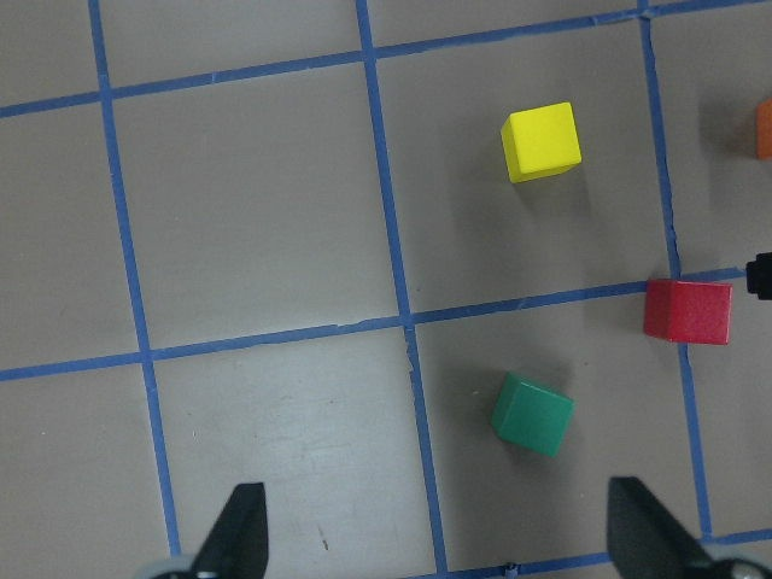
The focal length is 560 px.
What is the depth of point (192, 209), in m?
0.50
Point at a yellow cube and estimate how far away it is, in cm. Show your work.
Pixel: (539, 138)
Opposite edges: (504, 150), (576, 134)
Span in pixels = sqrt((576 - 504)^2 + (150 - 134)^2) = 74 px
Actual span ≈ 5.8 cm
Distance = focal length * actual span / span in pixels = 560 * 5.8 / 74 = 43.9 cm
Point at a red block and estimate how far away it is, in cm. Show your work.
Pixel: (688, 313)
Opposite edges: (686, 341), (689, 282)
Span in pixels = sqrt((689 - 686)^2 + (341 - 282)^2) = 59 px
Actual span ≈ 4.7 cm
Distance = focal length * actual span / span in pixels = 560 * 4.7 / 59 = 44.6 cm
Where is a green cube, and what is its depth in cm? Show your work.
Pixel: (532, 415)
Opposite edges: (521, 444), (542, 386)
Span in pixels = sqrt((542 - 521)^2 + (444 - 386)^2) = 62 px
Actual span ≈ 5.0 cm
Distance = focal length * actual span / span in pixels = 560 * 5.0 / 62 = 45.2 cm
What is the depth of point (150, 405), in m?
0.51
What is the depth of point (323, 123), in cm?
49.6
